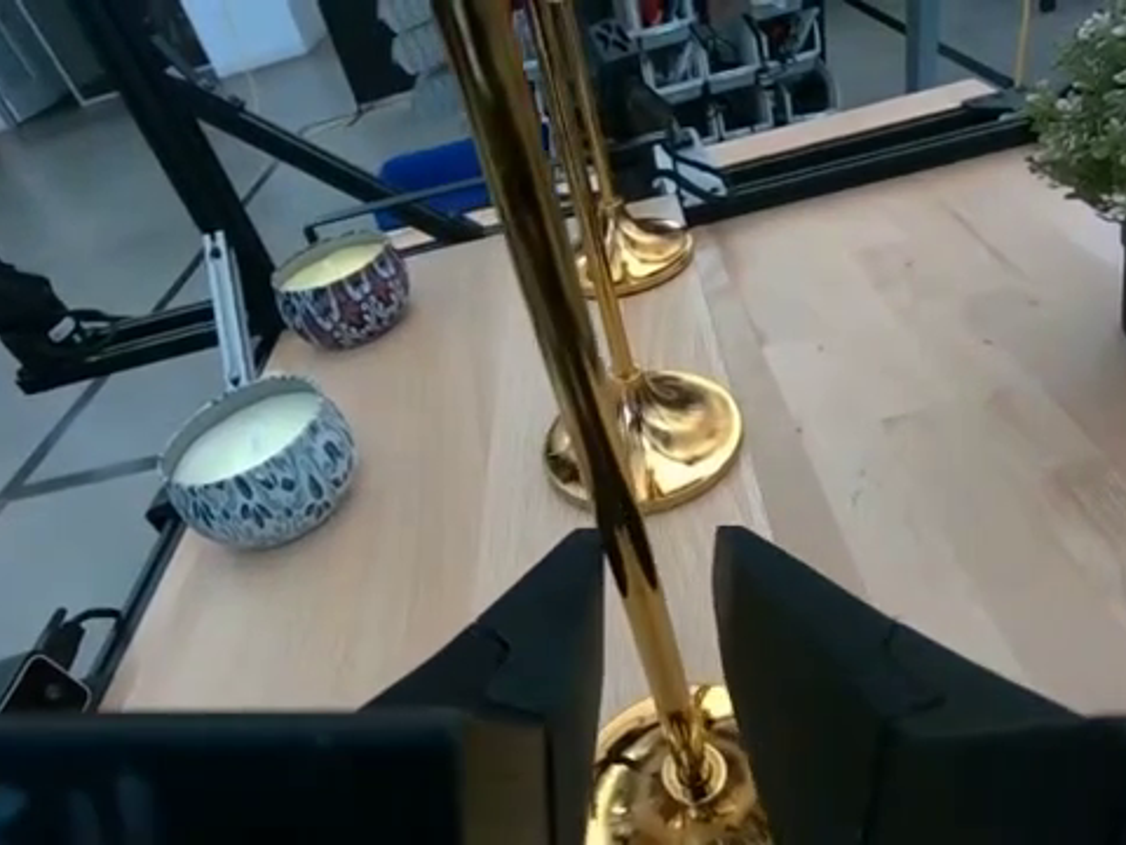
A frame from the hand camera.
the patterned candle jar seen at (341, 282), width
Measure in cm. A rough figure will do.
It's about 6 cm across.
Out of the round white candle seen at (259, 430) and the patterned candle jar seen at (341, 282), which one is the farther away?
Probably the patterned candle jar.
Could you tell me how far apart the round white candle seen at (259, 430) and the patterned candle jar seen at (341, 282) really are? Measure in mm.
~98 mm
